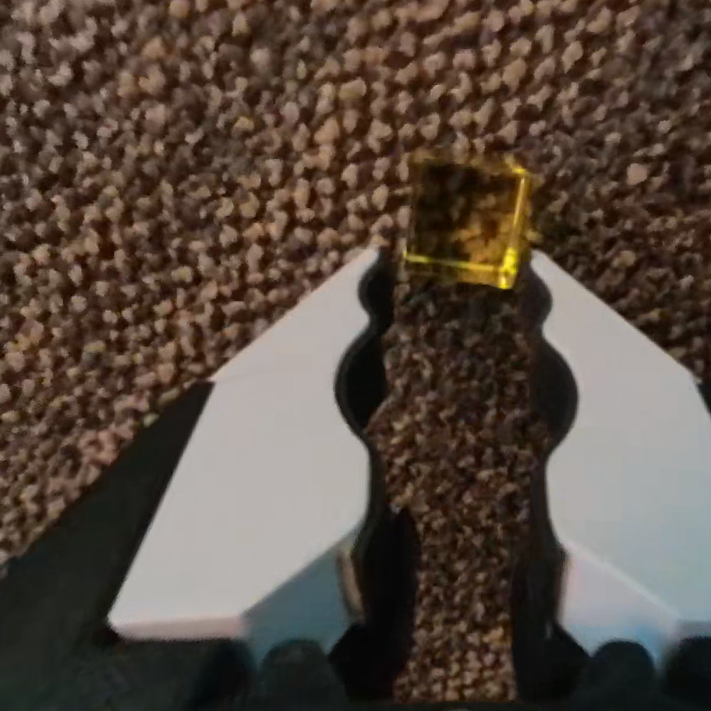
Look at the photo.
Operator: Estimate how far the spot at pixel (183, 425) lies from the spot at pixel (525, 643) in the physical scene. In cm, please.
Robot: 15.8 centimetres.
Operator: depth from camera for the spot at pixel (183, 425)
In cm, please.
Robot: 9.3 centimetres.
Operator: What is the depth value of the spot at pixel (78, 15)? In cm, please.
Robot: 14.1 centimetres.
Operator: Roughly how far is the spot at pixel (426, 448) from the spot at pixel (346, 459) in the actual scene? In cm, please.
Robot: 9.8 centimetres.
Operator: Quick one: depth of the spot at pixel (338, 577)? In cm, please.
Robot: 7.1 centimetres.
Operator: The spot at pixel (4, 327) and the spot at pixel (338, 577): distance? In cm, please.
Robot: 13.8 centimetres.
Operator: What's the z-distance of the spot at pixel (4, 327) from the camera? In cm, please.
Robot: 17.6 centimetres.
